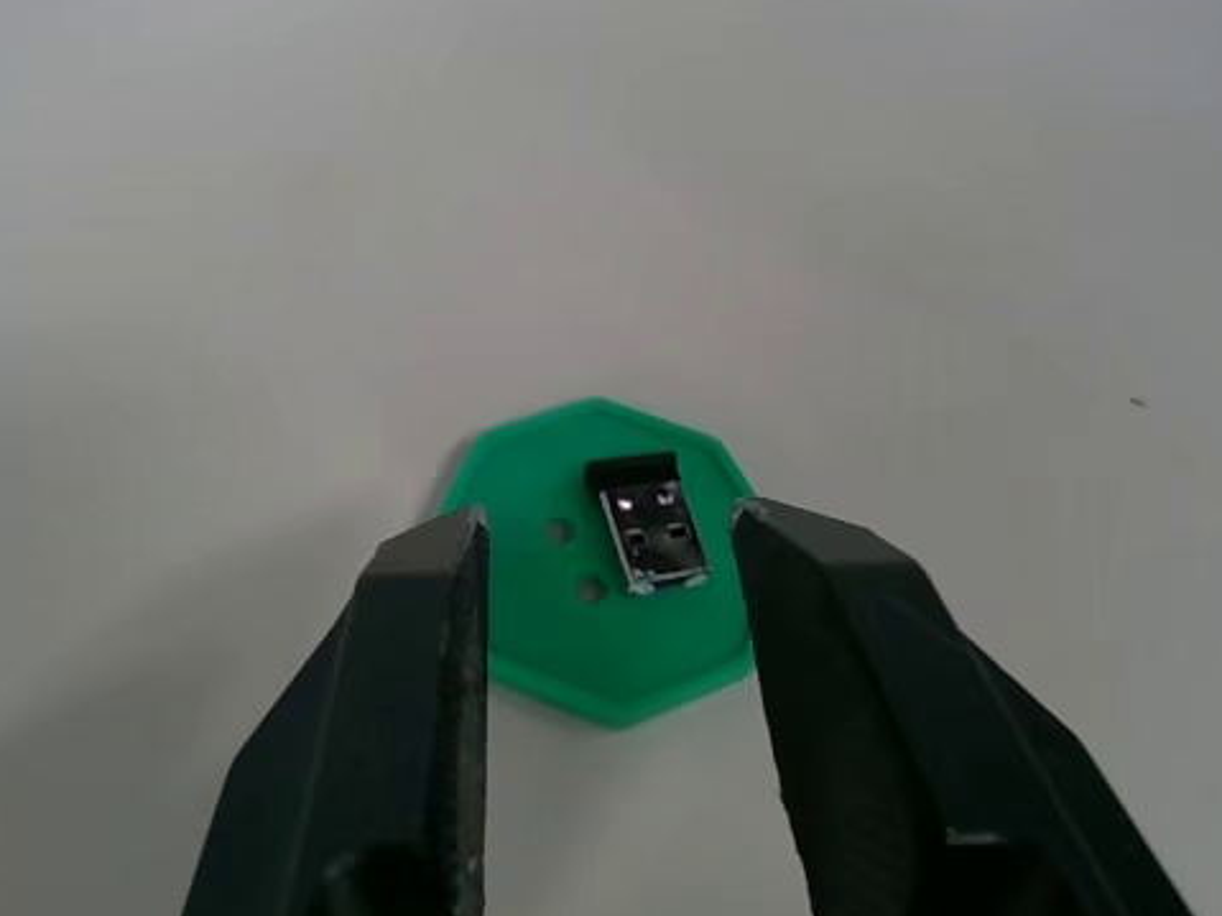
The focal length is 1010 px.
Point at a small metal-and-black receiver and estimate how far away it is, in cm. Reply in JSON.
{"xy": [644, 524], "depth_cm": 14.0}
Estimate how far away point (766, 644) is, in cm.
9.0
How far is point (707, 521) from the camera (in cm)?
14.6
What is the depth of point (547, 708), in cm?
12.9
